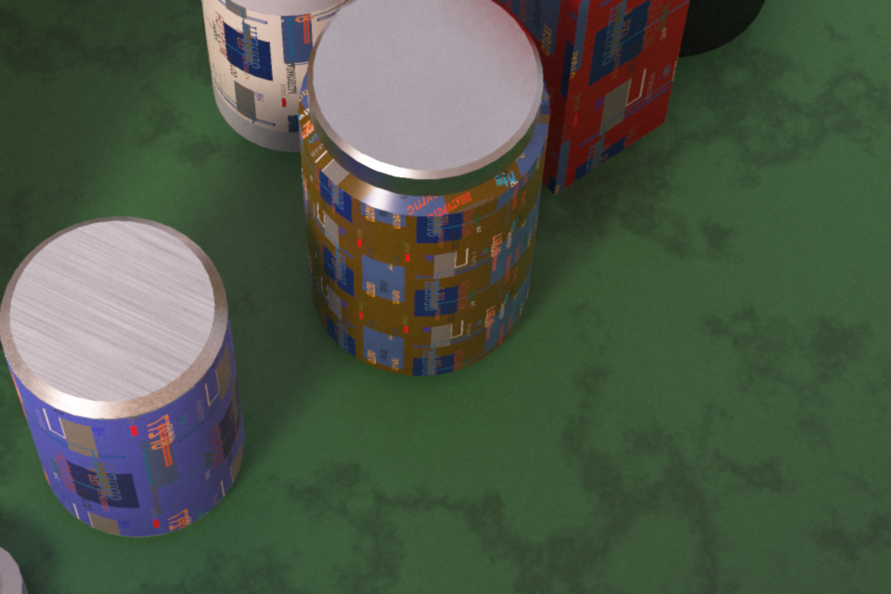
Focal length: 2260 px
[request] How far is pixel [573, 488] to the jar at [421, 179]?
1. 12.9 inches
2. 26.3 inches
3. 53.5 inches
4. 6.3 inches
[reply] 4
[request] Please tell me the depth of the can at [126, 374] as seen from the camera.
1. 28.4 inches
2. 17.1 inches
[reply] 1
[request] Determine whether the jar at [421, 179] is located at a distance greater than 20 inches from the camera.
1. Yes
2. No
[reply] 1
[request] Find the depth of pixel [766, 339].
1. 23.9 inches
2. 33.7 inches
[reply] 2
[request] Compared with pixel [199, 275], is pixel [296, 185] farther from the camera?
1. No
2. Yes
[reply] 2
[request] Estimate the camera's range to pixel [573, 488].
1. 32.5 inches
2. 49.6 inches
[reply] 1
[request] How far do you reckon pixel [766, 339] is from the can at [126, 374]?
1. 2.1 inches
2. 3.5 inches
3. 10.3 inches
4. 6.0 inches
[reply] 3
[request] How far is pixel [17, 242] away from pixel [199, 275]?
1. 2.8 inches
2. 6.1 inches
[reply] 2
